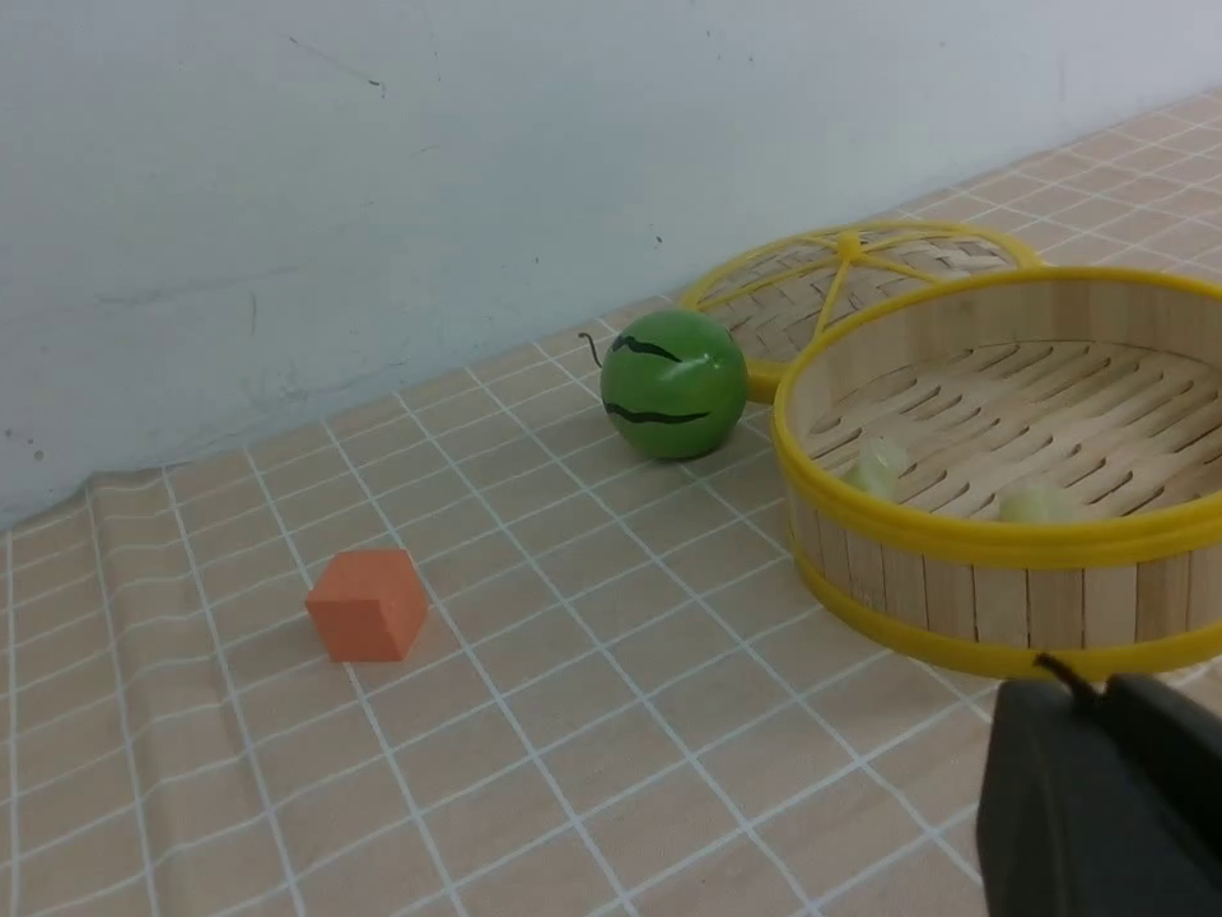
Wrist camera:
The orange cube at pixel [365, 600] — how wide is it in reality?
~2.1 inches
